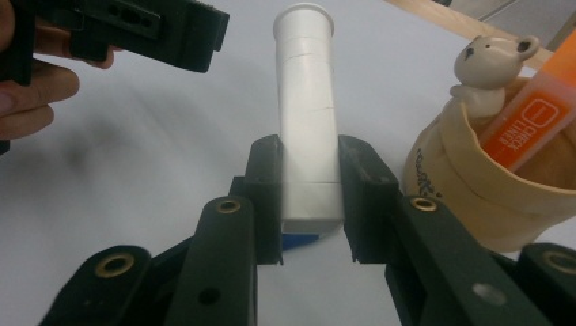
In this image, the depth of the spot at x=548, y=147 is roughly 16 cm.
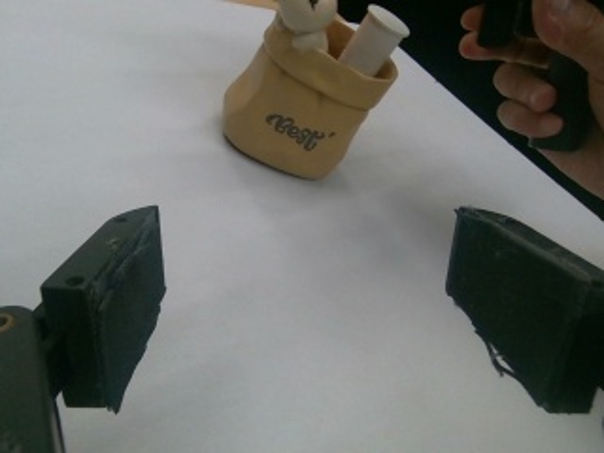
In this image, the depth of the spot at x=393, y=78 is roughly 23 cm.
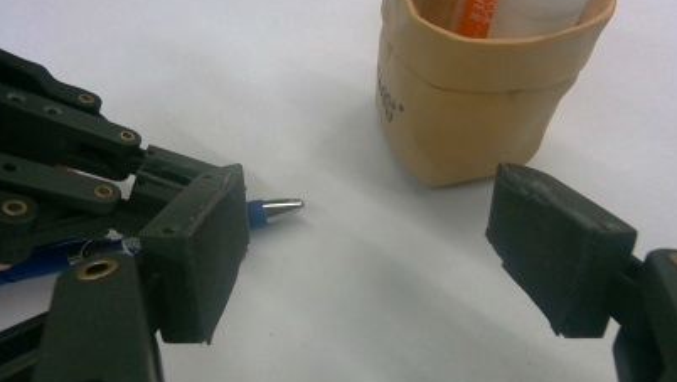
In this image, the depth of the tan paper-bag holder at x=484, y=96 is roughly 11 cm.
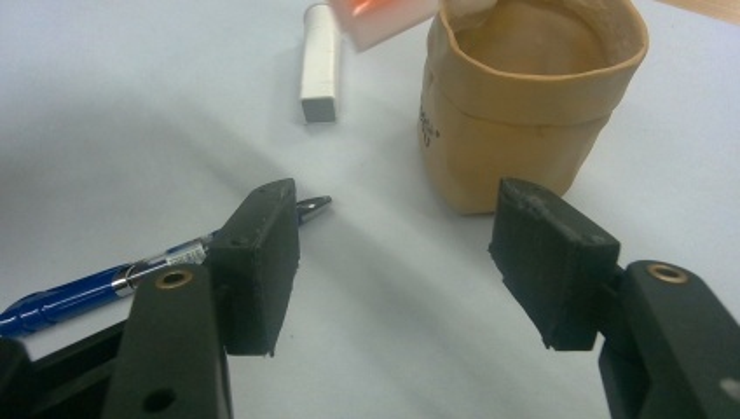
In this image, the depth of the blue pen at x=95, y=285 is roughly 16 cm.
